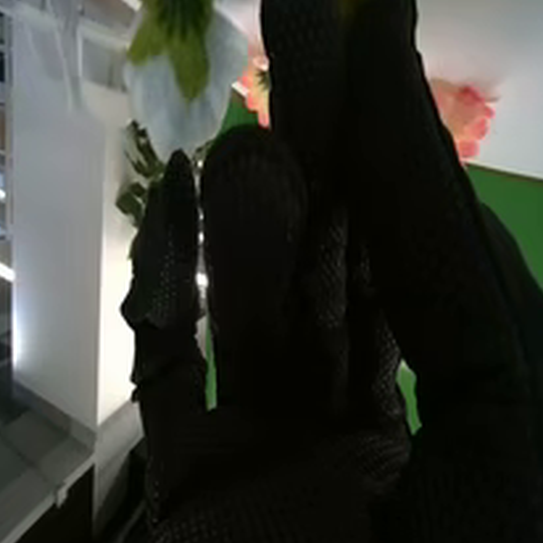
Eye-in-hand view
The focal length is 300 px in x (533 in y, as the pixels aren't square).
Question: So how far away from us is the surface at (135, 481) in this picture?
Answer: About 3.54 m.

Question: So how far away from us is the surface at (119, 512) in this picture?
Answer: About 3.45 m.

Question: So how far away from us is the surface at (117, 280) in this picture?
Answer: About 3.05 m.

Question: So how far away from us is the surface at (85, 486) in this picture?
Answer: About 2.98 m.

Question: So how far away from us is the surface at (104, 359) in this picture?
Answer: About 3.01 m.

